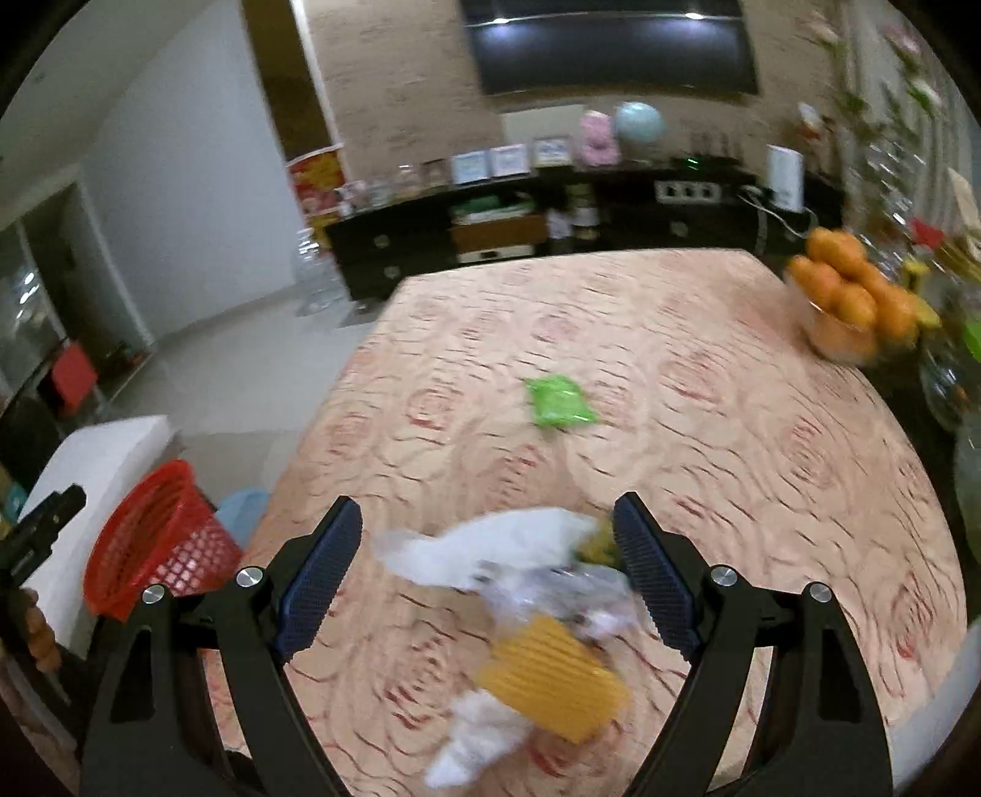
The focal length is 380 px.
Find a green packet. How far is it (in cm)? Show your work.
Location: (557, 396)
Edges: (532, 407), (582, 396)
Apparent size = sqrt((582 - 532)**2 + (407 - 396)**2) = 51 px
Real size ~ 4.5 cm
Depth = focal length * real size / apparent size = 380 * 4.5 / 51 = 33.5 cm
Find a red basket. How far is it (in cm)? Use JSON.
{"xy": [185, 546], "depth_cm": 23.2}
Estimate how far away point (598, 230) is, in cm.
134.5
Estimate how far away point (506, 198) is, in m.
1.28
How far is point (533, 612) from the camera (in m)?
0.17
